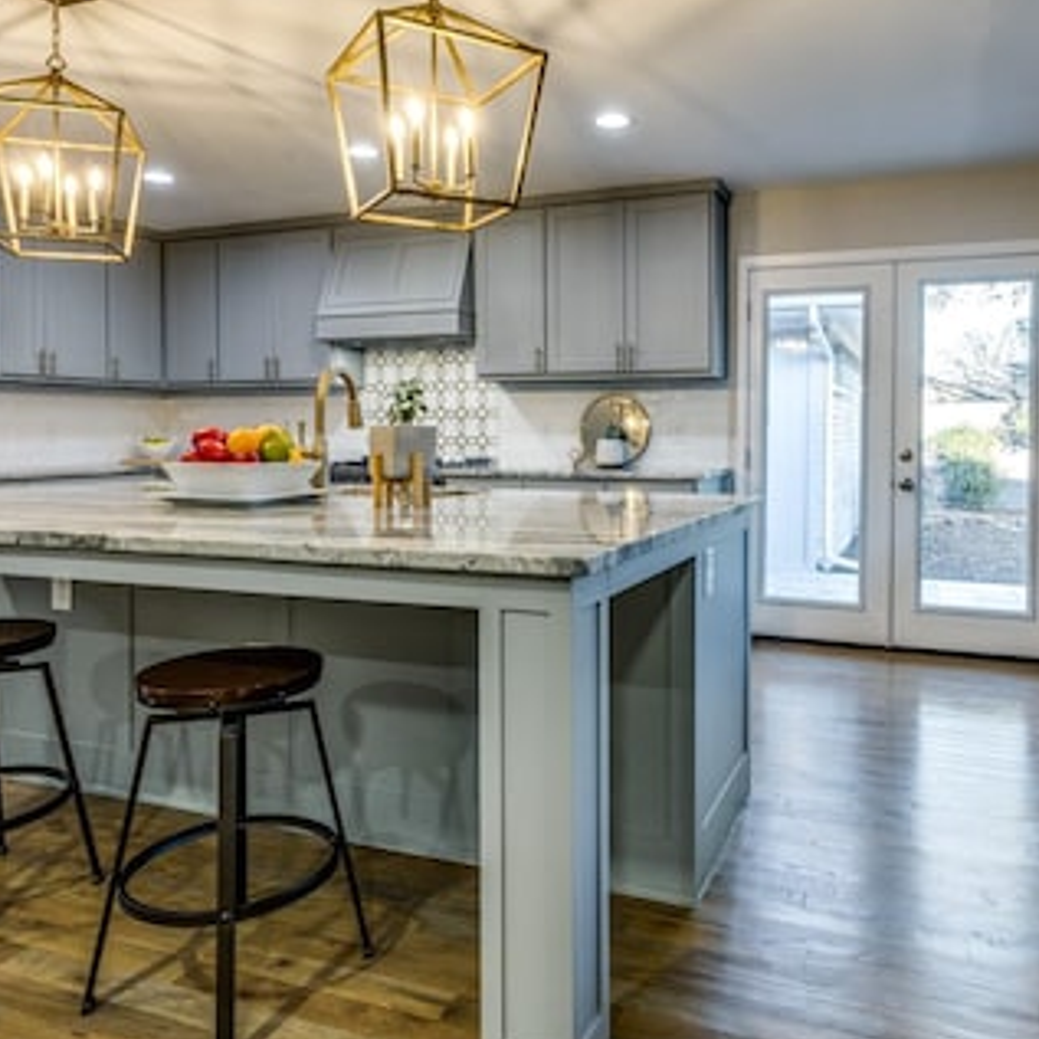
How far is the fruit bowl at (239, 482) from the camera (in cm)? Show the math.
Edges: (167, 481), (315, 481)
Actual size ≈ 36.3 cm
Size in pixels = 315 − 167 = 148 px
Focal length ≈ 950 px
Distance from the camera = focal length × actual size ÷ size in pixels = 950 × 36.3 ÷ 148 = 233.0 cm
